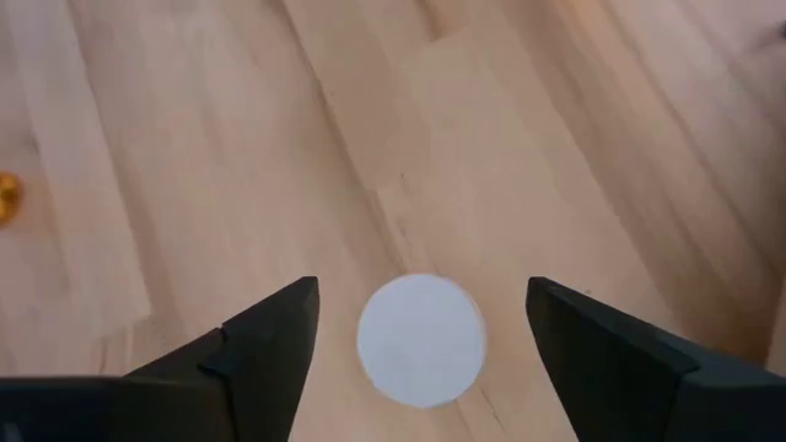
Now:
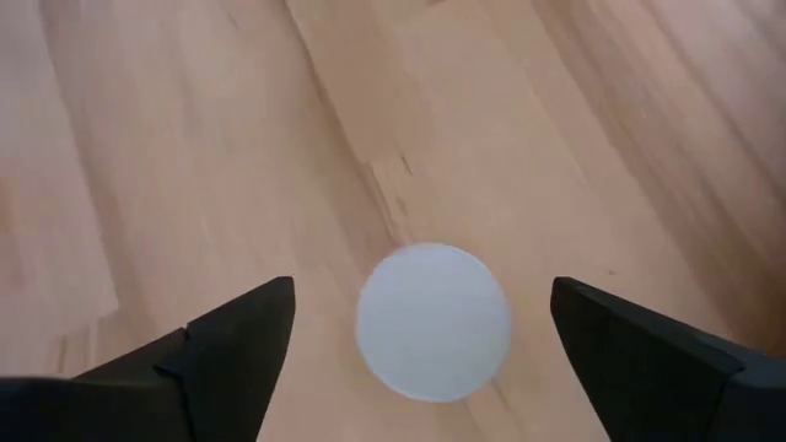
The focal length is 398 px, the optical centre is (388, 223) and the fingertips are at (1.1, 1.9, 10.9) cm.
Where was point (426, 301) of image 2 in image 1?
[417, 324]
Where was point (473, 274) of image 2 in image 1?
[457, 301]
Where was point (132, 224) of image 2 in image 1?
[162, 236]
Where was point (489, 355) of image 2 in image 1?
[467, 368]
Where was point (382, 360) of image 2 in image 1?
[380, 372]
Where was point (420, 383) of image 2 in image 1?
[410, 392]
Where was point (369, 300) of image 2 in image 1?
[369, 316]
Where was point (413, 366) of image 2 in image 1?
[405, 377]
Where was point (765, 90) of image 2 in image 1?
[734, 129]
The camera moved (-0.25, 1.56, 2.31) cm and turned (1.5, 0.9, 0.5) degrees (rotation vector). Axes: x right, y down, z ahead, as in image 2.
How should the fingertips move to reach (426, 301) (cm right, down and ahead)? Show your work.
Same point in image 1: (417, 324)
Lens distortion: small
With the camera's turn undone = (417, 324) rotated by (-1.5, -0.9, -0.5) degrees = (412, 335)
Shift in y = 335 - 301 = 34 px
Pixels from centre = 335 - 223 = 112 px
Depth = (focal length * move down - pixels from centre * move ahead) / shift = (398 * 1.56 - 112 * 2.31) / 34 = (620.88 - 258.72) / 34 = 362.16 / 34 = 10.7 cm
Right of the camera = (x - centre x) * depth / focal length = (426 - 388) * 10.7 / 398 = 1.0 cm
Down from the camera = (y - centre y) * depth / focal length = (301 - 223) * 10.7 / 398 = 2.1 cm
Offset = (right, down, depth) - fingertips = (1.0, 2.1, 10.7) - (1.1, 1.9, 10.9) = (-0.1, 0.2, -0.2) cm
Between the fingers? yes
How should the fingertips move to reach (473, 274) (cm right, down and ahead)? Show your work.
Same point in image 1: (457, 301)
Lens distortion: small
With the camera's turn undone = (457, 301) rotated by (-1.5, -0.9, -0.5) degrees = (452, 311)
Shift in y = 311 - 274 = 37 px
Pixels from centre = 311 - 223 = 88 px
Depth = (focal length * move down - pixels from centre * move ahead) / shift = (398 * 1.56 - 88 * 2.31) / 37 = (620.88 - 203.28) / 37 = 417.6 / 37 = 11.3 cm
Right of the camera = (x - centre x) * depth / focal length = (473 - 388) * 11.3 / 398 = 2.4 cm
Down from the camera = (y - centre y) * depth / focal length = (274 - 223) * 11.3 / 398 = 1.4 cm
Offset = (right, down, depth) - fingertips = (2.4, 1.4, 11.3) - (1.1, 1.9, 10.9) = (1.3, -0.5, 0.4) cm
Between the fingers? maybe
